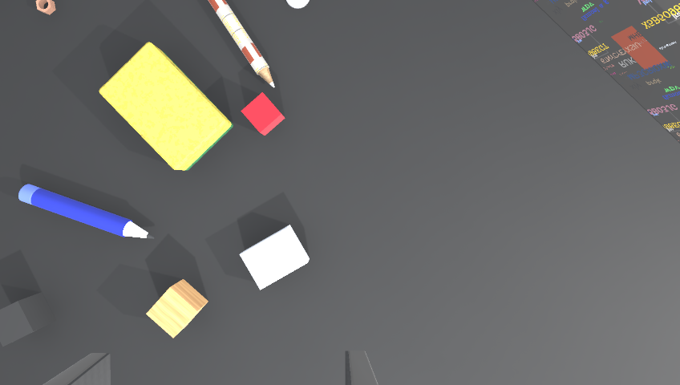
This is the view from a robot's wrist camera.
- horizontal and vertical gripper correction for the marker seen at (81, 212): left by 19.7 centimetres, up by 1.9 centimetres
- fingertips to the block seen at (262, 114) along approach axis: 26.8 centimetres
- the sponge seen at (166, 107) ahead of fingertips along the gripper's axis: 26.4 centimetres
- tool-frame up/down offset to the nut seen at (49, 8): up by 20.4 centimetres
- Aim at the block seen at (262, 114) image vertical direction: up
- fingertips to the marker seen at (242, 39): 33.5 centimetres
